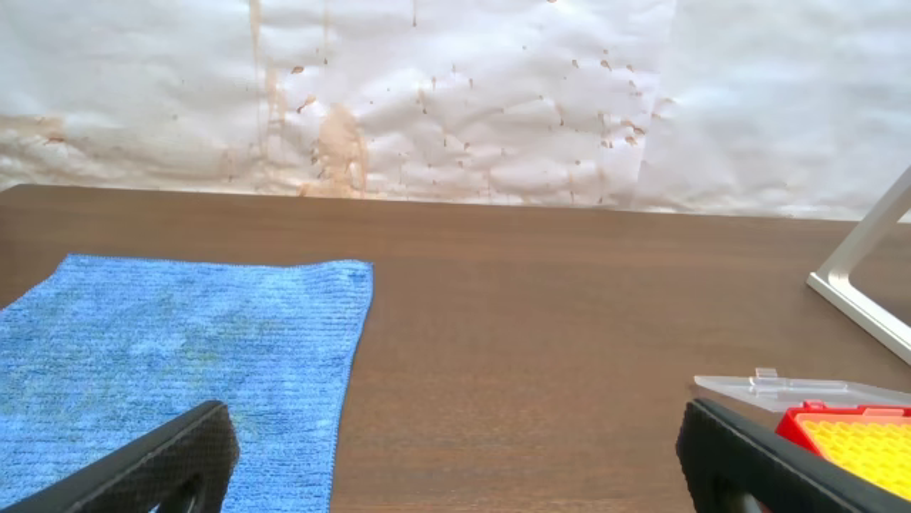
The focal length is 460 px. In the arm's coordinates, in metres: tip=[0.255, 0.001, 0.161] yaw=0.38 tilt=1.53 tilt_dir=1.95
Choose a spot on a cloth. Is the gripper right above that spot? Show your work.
Cloth: at (170, 362)
Spot straight below the gripper: below the image
Error right in the image ≈ -0.203 m
Error up in the image ≈ 0.175 m
Image right, in the arm's axes = (cos(yaw), sin(yaw)) = (cos(0.38), sin(0.38)) = (0.929, 0.371)
Image up, in the arm's axes = (-sin(yaw), cos(yaw)) = (-0.371, 0.929)
Move = error right · image right + error up · image up = -0.203 · (0.929, 0.371) + 0.175 · (-0.371, 0.929) = (-0.254, 0.087) m
Goal = tip + move = (0.255, 0.001) + (-0.254, 0.087) = (0.001, 0.088) m
Length of the move = √((-0.254)² + 0.087²) = 0.268 m
Lined up (within 0.02 m)? 0.268 ≥ 0.02, so no
